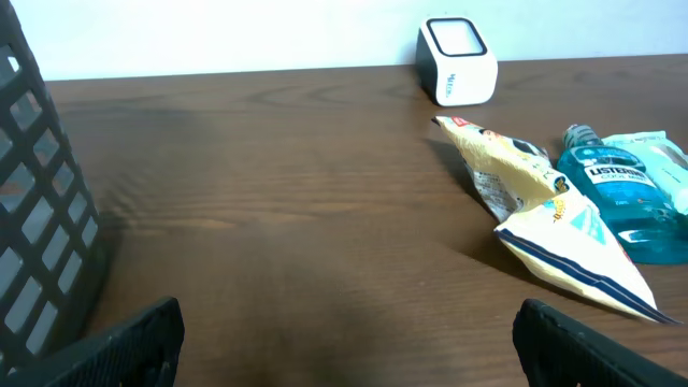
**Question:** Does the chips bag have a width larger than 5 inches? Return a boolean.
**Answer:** False

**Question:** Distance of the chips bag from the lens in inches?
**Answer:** ~10.2 inches.

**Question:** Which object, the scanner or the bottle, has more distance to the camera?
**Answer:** The scanner.

